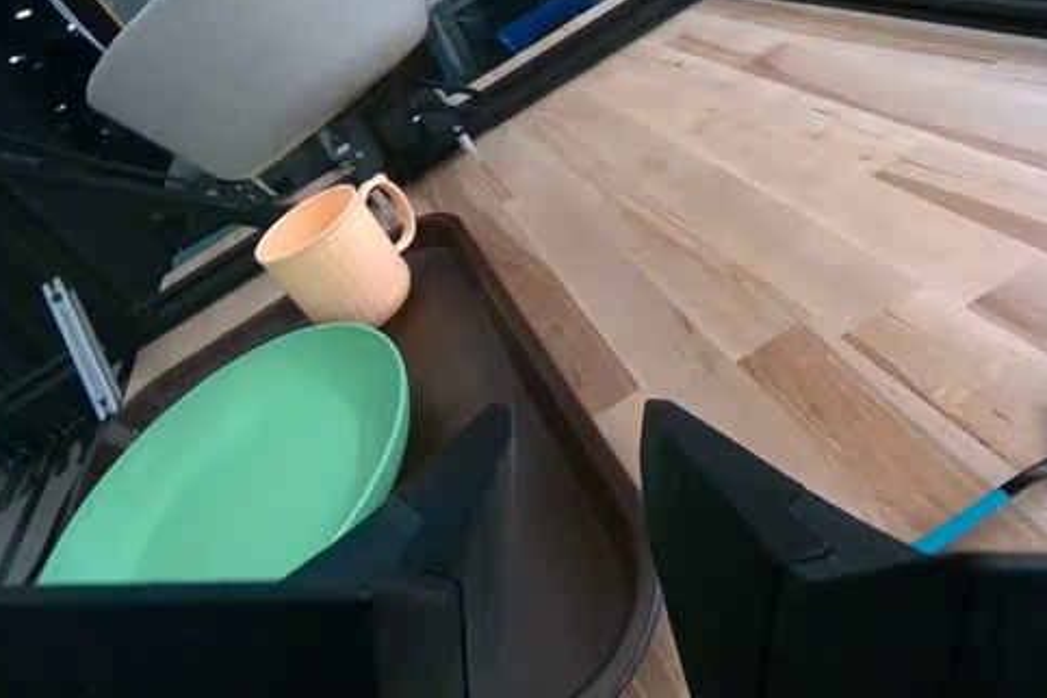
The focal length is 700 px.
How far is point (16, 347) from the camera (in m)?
0.802
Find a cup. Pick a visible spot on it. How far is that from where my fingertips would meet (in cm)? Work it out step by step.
Where the fingertips would meet: pixel (573, 429), depth ≈ 10.9 cm
Cup: pixel (328, 252), depth ≈ 48.2 cm
Ahead = object depth - fingertip depth = 48.2 - 10.9 = 37.3 cm
Right of the fingertips ≈ -13.2 cm
Down from the fingertips ≈ -5.8 cm
Straight-line distance = √(ahead² + right² + down²) = √(37.3² + (-13.2)² + (-5.8)²) = 40.0 cm
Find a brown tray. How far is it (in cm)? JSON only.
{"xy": [560, 569], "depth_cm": 30.3}
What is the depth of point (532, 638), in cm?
28.5
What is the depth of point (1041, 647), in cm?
3.5
